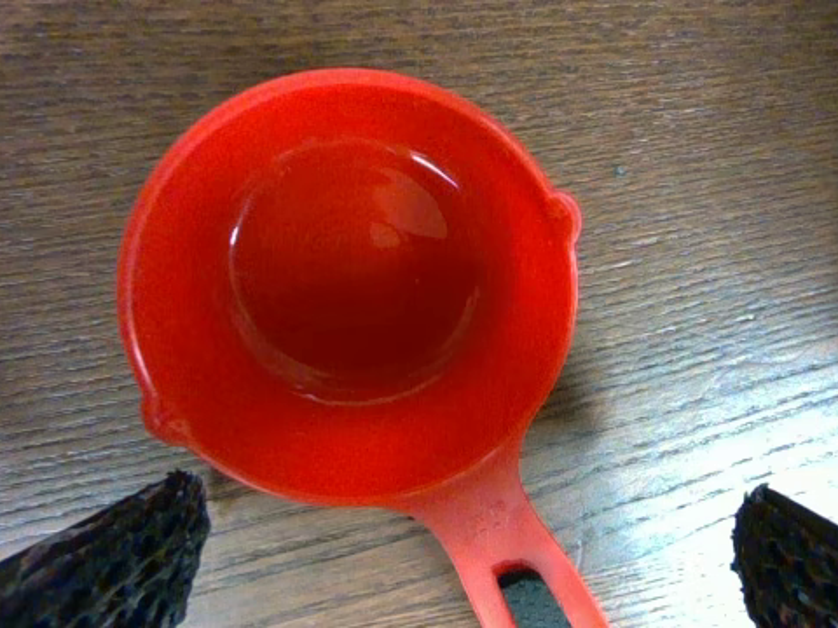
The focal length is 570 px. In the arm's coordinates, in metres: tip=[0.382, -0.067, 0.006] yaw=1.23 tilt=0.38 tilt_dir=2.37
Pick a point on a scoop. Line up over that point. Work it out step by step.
Scoop: at (350, 264)
Going straight down, the gripper lands at: (470, 500)
Offset right in the image: about -0.021 m
Offset up in the image: about 0.041 m
Image right, in the arm's axes = (cos(yaw), sin(yaw)) = (cos(1.23), sin(1.23)) = (0.334, 0.942)
Image up, in the arm's axes = (-sin(yaw), cos(yaw)) = (-0.942, 0.334)
Move = offset right * image right + offset up * image up = -0.021 * (0.334, 0.942) + 0.041 * (-0.942, 0.334) = (-0.046, -0.006) m
New position = tip + move = (0.382, -0.067) + (-0.046, -0.006) = (0.336, -0.073) m
Distance to move = sqrt((-0.046)^2 + (-0.006)^2) = 0.046 m
Already lined up (within 0.02 m)? 0.046 >= 0.02, so no
